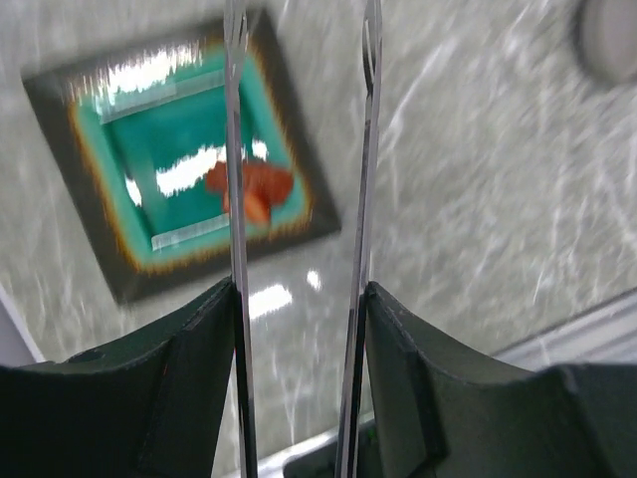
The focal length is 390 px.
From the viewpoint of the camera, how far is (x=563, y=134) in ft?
1.283

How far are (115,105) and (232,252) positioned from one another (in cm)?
15.8

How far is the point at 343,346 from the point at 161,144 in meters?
0.256

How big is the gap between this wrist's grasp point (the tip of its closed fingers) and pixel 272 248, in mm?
203

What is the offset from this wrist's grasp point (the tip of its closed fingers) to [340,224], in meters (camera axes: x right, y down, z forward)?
(0.027, -0.033, 0.201)

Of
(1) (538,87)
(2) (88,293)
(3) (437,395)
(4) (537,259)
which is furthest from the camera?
(4) (537,259)

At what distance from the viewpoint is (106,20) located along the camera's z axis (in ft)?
1.080

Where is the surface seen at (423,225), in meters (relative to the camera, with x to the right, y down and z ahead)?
(0.106, -0.016, 0.387)

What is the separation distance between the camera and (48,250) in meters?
0.348

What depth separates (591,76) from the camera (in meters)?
0.386

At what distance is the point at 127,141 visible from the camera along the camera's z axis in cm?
33.4

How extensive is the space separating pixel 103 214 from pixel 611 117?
19.65 inches

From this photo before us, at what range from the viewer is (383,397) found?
104 millimetres

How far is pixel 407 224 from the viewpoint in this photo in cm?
38.5

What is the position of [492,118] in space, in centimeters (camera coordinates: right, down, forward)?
(17.2, -12.1, 38.0)

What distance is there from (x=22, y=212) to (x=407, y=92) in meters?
0.367

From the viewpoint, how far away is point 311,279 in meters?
0.381

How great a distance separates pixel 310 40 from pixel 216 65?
0.088 meters

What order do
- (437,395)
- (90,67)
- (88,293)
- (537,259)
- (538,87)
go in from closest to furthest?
(437,395) → (90,67) → (88,293) → (538,87) → (537,259)

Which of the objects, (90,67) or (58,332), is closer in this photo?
(90,67)

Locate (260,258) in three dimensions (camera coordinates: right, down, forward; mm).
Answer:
(-51, 15, 347)

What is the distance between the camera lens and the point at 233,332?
13.7 centimetres

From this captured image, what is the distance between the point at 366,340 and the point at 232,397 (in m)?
0.297

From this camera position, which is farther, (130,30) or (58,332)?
(58,332)

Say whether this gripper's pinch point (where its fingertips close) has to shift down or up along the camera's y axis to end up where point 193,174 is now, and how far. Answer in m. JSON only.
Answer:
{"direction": "up", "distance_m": 0.077}

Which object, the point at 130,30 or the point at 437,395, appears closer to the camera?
the point at 437,395

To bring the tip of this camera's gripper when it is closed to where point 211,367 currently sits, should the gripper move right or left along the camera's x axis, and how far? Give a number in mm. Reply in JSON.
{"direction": "left", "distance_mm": 24}
